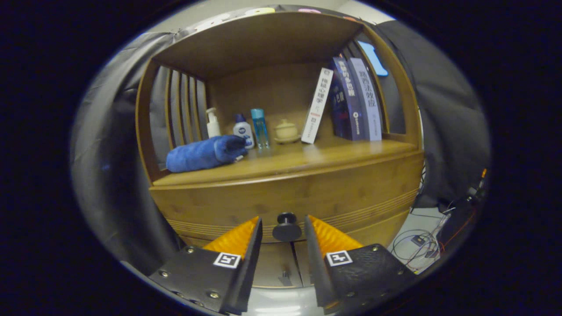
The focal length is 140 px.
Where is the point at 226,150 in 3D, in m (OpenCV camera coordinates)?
(-0.110, -0.030, 0.260)

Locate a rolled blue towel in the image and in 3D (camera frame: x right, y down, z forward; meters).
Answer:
[204,153], at (-0.149, -0.023, 0.241)

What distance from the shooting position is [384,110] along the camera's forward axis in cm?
25.7

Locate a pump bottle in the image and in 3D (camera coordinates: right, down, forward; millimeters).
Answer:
[213,123], at (-238, -157, 426)

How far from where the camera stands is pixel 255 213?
197 millimetres

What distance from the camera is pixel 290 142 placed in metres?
0.433

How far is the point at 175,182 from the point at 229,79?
500mm

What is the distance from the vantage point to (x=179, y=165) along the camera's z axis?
24.5 centimetres

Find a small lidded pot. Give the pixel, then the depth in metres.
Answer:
[286, 131], 0.421 metres

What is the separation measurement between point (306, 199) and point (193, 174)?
0.689 feet

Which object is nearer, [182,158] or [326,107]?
[182,158]

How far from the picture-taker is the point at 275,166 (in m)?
0.204

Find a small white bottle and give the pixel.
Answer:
(243, 130)

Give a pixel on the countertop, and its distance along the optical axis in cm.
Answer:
[333,156], 21.3 cm

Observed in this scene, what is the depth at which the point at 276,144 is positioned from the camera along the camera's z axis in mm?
464

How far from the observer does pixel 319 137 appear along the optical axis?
0.471 meters

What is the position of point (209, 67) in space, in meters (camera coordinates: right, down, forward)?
(-0.266, -0.393, 0.340)

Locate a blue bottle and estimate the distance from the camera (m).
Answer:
(260, 127), 0.443 m

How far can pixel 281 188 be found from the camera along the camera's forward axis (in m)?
0.188

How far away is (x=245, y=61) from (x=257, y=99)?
19.0cm

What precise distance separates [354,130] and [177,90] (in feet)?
1.690

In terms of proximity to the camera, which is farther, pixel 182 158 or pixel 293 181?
pixel 182 158

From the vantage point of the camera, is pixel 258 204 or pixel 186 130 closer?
pixel 258 204
